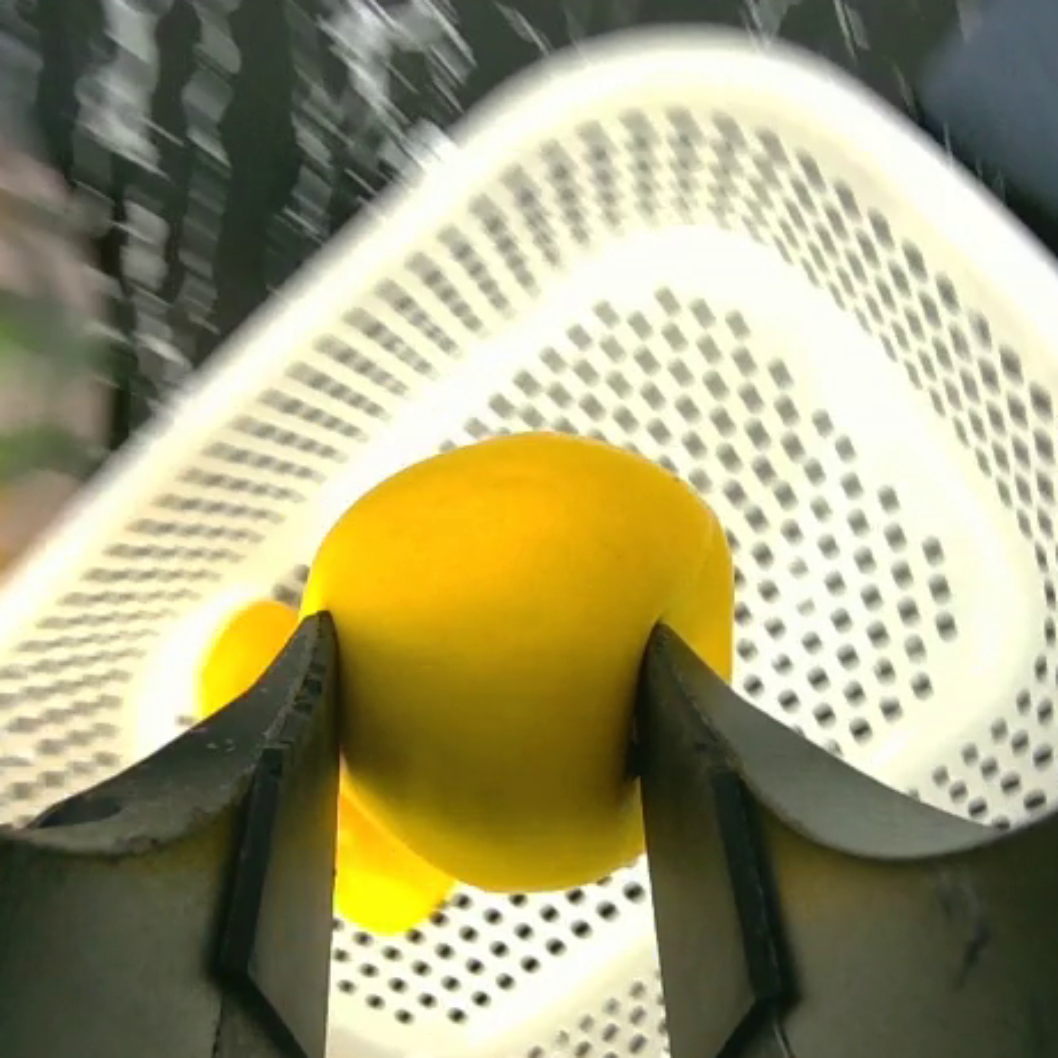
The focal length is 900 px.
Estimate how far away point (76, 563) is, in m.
0.27
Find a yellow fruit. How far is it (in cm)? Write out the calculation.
Pixel: (496, 581)
Edges: (479, 446), (599, 875)
Size in the image = √((599 − 479)² + (875 − 446)²) = 445 px
True size ≈ 7.0 cm
Depth = focal length × true size ÷ size in the image = 900 × 7.0 ÷ 445 = 14.2 cm
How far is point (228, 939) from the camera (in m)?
0.07
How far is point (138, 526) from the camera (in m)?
0.27
